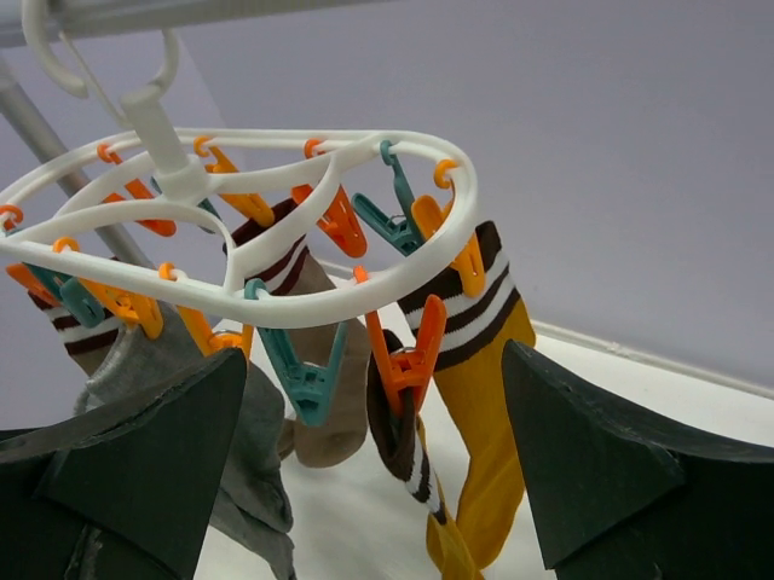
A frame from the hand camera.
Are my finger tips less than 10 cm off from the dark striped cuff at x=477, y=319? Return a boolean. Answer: true
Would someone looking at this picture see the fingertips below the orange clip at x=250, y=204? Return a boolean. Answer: true
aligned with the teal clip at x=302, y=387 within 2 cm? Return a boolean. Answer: false
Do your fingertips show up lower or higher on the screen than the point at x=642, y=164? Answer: lower
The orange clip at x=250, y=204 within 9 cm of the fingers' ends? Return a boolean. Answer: false
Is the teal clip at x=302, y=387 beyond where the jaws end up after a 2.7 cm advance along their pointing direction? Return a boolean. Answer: false
